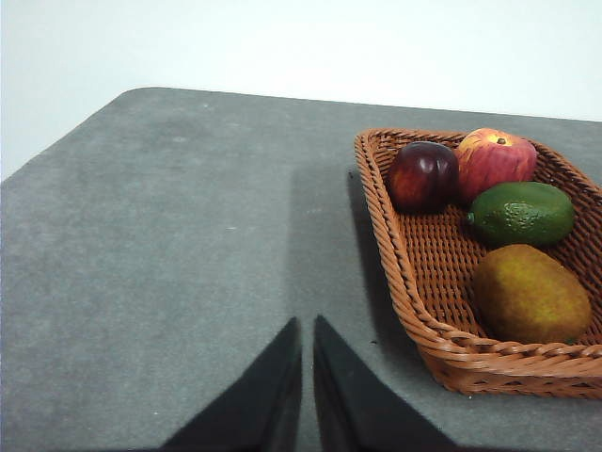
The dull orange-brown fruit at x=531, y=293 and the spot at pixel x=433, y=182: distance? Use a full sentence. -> The direct distance between the dull orange-brown fruit at x=531, y=293 and the spot at pixel x=433, y=182 works out to 145 mm.
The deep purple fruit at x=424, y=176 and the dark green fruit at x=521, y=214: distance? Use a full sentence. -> The direct distance between the deep purple fruit at x=424, y=176 and the dark green fruit at x=521, y=214 works out to 81 mm.
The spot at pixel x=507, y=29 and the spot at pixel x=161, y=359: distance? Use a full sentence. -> The direct distance between the spot at pixel x=507, y=29 and the spot at pixel x=161, y=359 works out to 683 mm.
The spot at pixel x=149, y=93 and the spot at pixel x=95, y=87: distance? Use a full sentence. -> The direct distance between the spot at pixel x=149, y=93 and the spot at pixel x=95, y=87 works out to 97 mm.
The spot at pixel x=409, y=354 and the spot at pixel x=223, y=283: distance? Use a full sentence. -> The direct distance between the spot at pixel x=409, y=354 and the spot at pixel x=223, y=283 works out to 137 mm.
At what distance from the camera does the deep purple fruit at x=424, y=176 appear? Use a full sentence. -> The distance from the camera to the deep purple fruit at x=424, y=176 is 365 mm.
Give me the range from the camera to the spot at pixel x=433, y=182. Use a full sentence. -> From the lens, the spot at pixel x=433, y=182 is about 367 mm away.
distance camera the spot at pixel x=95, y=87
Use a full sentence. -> The distance between the lens and the spot at pixel x=95, y=87 is 693 mm.
